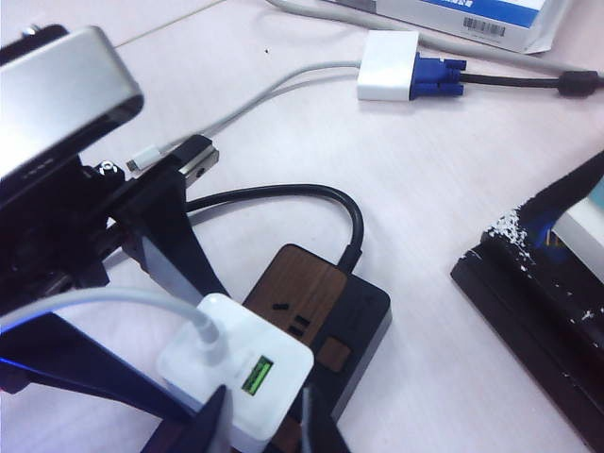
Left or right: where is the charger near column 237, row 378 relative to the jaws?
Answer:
left
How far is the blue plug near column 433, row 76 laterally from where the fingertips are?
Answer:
right 10 cm
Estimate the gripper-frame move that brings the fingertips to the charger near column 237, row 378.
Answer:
left 2 cm / down 5 cm / forward 4 cm
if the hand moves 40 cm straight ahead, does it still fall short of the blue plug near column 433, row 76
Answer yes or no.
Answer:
no
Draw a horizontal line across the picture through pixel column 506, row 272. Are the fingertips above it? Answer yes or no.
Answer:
no
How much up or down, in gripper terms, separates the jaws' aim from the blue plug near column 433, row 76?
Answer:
up 1 cm
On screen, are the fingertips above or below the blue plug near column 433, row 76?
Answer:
below
